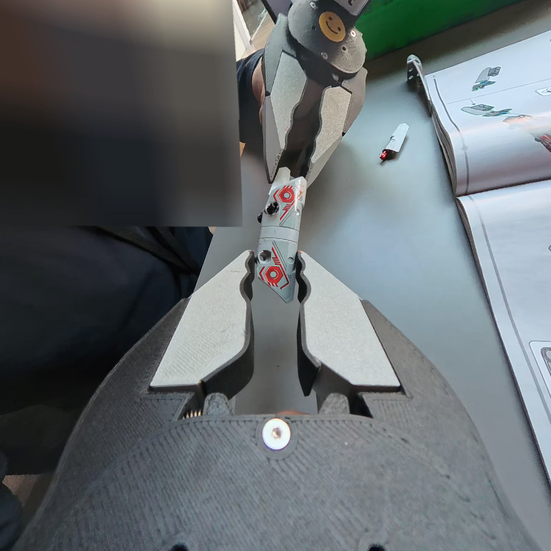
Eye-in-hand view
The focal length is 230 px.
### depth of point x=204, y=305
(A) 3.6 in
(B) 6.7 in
(A)

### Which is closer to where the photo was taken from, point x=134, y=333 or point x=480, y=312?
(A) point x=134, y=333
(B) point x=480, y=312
(B)

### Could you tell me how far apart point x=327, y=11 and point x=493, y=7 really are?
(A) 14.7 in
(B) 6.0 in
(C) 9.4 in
(C)

